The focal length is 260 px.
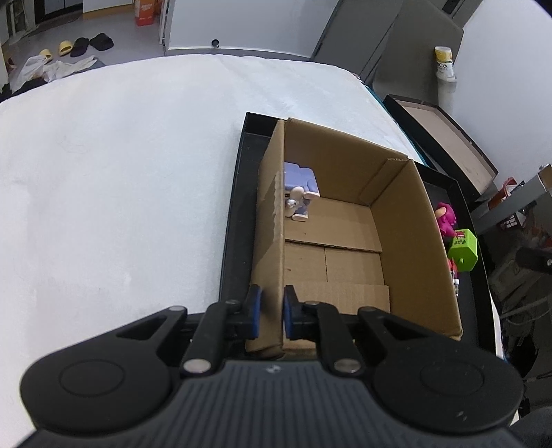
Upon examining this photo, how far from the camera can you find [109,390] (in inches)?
1.67

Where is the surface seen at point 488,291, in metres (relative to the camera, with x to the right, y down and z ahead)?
(0.364, 0.104, 0.310)

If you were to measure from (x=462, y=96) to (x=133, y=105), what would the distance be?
3.574 feet

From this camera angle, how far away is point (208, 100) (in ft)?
1.187

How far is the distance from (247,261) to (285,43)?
161.6cm

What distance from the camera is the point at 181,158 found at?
0.297 m

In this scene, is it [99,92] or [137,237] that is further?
[99,92]

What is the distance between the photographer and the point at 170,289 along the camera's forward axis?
0.223 meters

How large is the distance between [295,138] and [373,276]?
17.0 centimetres

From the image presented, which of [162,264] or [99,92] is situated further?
[99,92]

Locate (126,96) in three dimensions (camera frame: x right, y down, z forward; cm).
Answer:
(-23.5, -21.4, 32.0)

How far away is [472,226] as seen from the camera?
14.48 inches

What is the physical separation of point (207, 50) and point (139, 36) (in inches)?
24.54

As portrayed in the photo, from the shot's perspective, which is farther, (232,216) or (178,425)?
(232,216)

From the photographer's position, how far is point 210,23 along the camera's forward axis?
1.039 meters

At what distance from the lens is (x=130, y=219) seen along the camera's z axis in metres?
0.243

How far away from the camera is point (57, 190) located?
0.226 meters

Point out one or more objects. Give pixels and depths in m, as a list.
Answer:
- cardboard box (396, 220): 0.263 m
- pink toy (445, 218): 0.349 m
- green cube (463, 248): 0.313 m
- black tray (238, 213): 0.282 m
